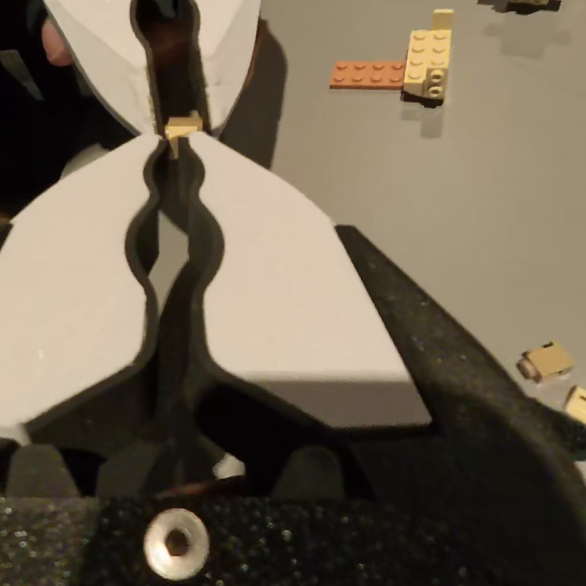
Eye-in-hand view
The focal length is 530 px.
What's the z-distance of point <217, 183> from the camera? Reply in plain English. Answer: Seen from the camera, point <217, 183> lies at a depth of 103 millimetres.
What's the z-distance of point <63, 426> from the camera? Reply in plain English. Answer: Seen from the camera, point <63, 426> lies at a depth of 65 millimetres.
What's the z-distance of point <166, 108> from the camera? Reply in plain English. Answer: Seen from the camera, point <166, 108> lies at a depth of 251 millimetres.
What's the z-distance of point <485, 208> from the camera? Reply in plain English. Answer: Seen from the camera, point <485, 208> lies at a depth of 208 millimetres.
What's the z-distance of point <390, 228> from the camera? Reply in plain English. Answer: Seen from the camera, point <390, 228> lies at a depth of 209 millimetres.
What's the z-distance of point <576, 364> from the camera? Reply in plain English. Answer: Seen from the camera, point <576, 364> lies at a depth of 184 millimetres.
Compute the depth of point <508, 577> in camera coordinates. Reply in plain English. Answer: The image puts point <508, 577> at a depth of 64 millimetres.
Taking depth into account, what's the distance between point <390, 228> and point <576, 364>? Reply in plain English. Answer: A straight line from point <390, 228> to point <576, 364> would be 67 millimetres long.
